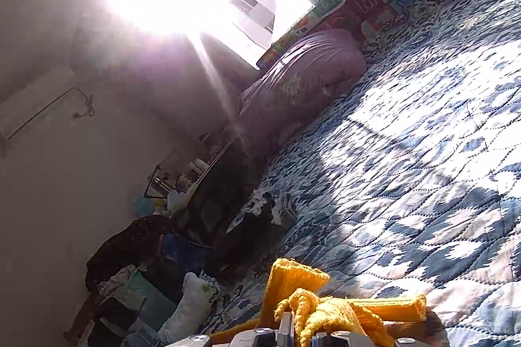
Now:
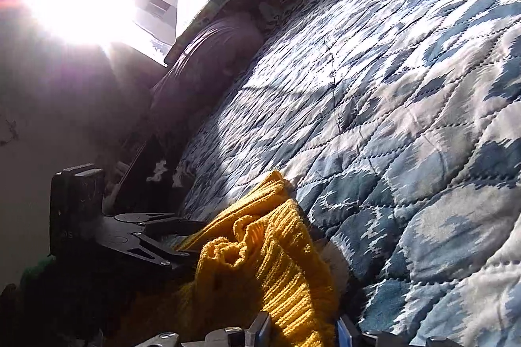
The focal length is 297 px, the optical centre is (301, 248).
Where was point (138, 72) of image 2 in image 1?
[227, 69]
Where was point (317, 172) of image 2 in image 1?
[486, 321]
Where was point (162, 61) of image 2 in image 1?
[254, 63]
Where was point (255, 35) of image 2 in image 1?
[359, 59]
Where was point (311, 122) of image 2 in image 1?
[473, 239]
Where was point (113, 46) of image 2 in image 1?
[202, 38]
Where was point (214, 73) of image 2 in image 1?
[313, 91]
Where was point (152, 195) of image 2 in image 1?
[247, 227]
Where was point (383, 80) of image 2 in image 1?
out of view
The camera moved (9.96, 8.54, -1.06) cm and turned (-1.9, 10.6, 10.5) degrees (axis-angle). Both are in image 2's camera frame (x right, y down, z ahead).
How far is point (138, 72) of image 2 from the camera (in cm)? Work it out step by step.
In image 1: (227, 69)
Lens distortion: too large to triangulate
Estimated depth ≈ 153.1 cm
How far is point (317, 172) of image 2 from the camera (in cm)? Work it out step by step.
In image 1: (486, 321)
Lens distortion: too large to triangulate
Estimated depth ≈ 22.7 cm
